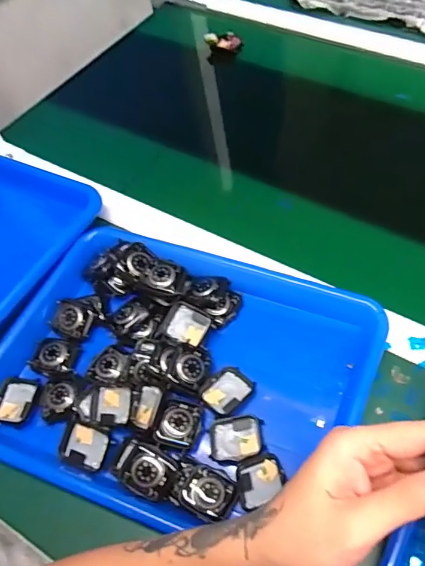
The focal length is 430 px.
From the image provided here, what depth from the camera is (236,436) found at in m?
0.350

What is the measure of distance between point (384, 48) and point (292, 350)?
0.489 meters

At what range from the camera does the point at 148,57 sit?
0.845 meters

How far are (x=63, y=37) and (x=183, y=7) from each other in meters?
0.671

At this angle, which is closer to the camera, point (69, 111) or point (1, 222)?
point (1, 222)

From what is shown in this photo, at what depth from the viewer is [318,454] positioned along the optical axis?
8.27 inches

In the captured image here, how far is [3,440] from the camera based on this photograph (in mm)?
392

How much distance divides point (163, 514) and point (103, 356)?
15.7cm

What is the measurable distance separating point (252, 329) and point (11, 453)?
0.241m

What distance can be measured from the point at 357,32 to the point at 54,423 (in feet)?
2.209

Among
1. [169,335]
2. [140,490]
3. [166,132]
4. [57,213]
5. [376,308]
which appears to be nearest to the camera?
[140,490]

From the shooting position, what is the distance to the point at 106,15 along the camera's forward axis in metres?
1.458

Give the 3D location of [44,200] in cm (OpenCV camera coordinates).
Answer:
(-23.0, -10.5, 68.5)

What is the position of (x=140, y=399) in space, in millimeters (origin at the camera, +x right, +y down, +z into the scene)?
(-62, 106, 379)

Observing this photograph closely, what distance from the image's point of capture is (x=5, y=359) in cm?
42.6

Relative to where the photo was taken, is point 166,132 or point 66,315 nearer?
point 66,315

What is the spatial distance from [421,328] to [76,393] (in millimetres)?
326

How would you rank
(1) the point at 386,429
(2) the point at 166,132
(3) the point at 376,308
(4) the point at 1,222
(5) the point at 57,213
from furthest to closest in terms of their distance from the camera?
(2) the point at 166,132
(5) the point at 57,213
(4) the point at 1,222
(3) the point at 376,308
(1) the point at 386,429

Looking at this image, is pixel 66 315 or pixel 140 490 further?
pixel 66 315

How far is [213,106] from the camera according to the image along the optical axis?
943mm

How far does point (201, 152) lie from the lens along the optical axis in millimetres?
977

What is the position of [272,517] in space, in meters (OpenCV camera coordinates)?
(0.032, 0.127, 0.211)

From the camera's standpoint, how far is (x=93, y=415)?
381 millimetres
